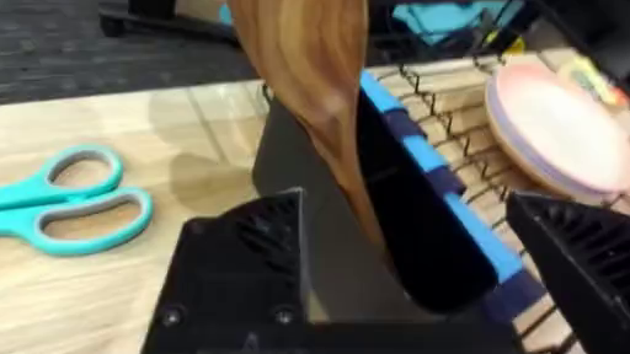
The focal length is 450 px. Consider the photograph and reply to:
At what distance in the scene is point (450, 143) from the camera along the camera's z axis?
0.476m

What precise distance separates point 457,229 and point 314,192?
75mm

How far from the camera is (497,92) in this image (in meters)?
0.455

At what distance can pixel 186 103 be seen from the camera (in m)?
0.367

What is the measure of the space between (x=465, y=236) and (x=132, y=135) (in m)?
0.244

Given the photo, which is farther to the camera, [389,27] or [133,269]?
[389,27]

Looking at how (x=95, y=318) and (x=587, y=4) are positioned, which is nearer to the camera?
(x=95, y=318)

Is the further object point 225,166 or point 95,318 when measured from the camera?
point 225,166

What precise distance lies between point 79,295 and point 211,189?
0.110m

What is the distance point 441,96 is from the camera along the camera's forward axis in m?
0.518

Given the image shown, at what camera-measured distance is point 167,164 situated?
330 mm

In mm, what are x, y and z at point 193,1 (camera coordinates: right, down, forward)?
(-441, -638, 1611)

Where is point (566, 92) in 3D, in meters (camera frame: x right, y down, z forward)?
(0.297, -0.100, 0.529)

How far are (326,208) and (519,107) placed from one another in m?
0.366

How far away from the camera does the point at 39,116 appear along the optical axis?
31.1 cm

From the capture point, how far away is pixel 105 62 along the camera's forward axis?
1.430 meters

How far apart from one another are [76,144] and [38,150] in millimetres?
23

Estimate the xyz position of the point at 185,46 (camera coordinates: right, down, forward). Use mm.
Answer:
(-467, -471, 1595)

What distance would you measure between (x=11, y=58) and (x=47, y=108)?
1256mm

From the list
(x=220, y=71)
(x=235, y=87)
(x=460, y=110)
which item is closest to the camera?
(x=235, y=87)

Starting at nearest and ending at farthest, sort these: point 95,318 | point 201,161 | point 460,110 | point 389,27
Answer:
1. point 95,318
2. point 201,161
3. point 460,110
4. point 389,27

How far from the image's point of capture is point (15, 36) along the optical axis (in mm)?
1357

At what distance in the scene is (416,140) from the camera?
31.2 centimetres
